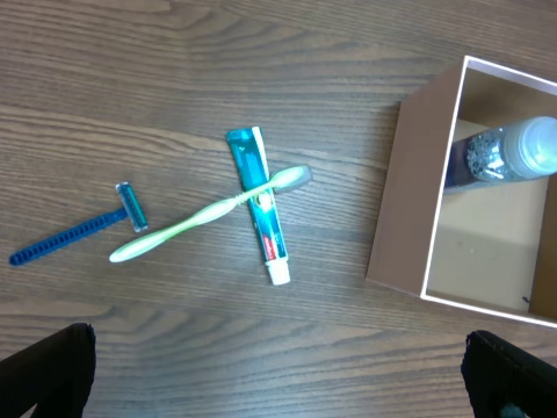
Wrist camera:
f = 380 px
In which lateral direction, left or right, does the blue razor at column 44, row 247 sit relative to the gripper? Looks like left.
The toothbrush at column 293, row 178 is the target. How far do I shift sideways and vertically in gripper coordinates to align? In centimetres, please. The gripper should go 1cm right and 5cm down.
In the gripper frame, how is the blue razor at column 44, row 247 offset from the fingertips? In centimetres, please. Shift 20cm left, 9cm down and 20cm forward.
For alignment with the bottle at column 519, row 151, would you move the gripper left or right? Should be right.
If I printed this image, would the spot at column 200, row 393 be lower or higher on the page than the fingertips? The spot at column 200, row 393 is lower in the image.
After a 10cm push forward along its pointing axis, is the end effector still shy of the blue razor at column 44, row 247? yes
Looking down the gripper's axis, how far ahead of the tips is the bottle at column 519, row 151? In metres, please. 0.18m along the approach axis.
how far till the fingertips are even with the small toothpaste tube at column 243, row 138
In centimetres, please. About 27cm.
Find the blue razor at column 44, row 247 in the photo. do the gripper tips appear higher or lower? In the photo, the gripper tips appear lower than the blue razor at column 44, row 247.
